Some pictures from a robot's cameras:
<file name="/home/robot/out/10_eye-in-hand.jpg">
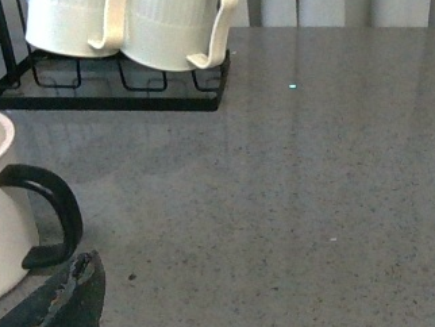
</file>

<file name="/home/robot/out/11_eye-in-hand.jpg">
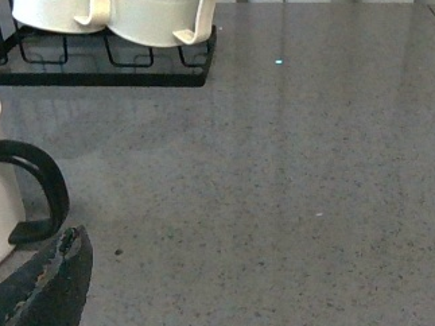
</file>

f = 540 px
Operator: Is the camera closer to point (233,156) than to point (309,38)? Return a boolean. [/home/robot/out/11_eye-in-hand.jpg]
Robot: True
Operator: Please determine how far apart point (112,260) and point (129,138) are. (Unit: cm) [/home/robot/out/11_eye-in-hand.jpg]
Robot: My estimate is 13.4 centimeters.
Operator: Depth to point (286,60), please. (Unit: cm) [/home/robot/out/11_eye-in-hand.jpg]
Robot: 54.6 centimeters from the camera.
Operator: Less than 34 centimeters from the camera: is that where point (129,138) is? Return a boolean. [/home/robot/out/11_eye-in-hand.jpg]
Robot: False
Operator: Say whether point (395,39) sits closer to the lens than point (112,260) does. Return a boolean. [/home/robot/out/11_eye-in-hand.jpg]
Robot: False
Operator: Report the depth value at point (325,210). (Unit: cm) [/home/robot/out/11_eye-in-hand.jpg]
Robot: Estimated at 34.7 centimeters.
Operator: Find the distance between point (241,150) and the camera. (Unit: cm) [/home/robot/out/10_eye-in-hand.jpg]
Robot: 44.1 centimeters, roughly.
